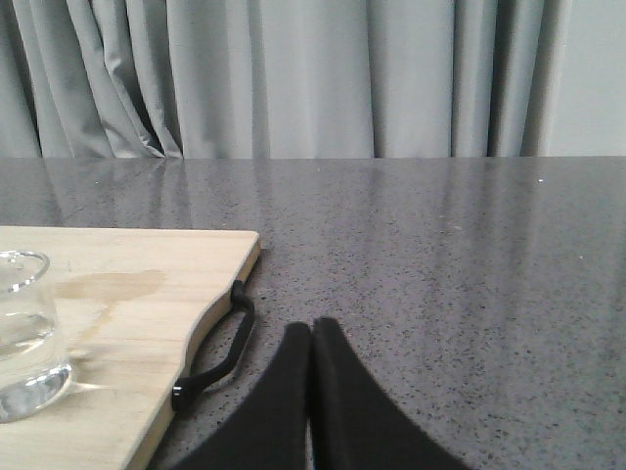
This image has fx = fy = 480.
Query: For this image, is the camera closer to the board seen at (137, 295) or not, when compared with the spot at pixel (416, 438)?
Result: No.
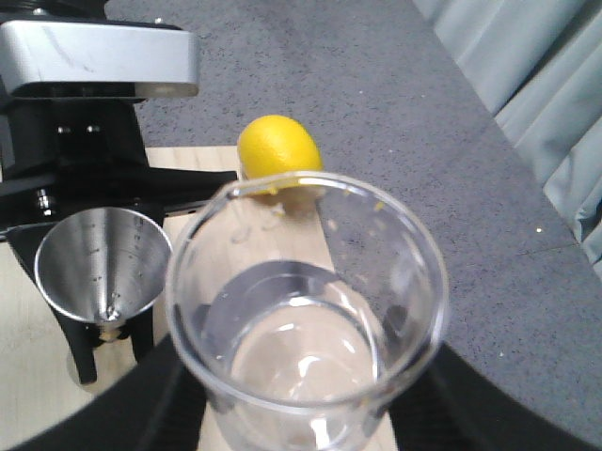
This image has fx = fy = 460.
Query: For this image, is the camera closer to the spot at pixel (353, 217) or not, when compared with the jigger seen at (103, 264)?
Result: Yes.
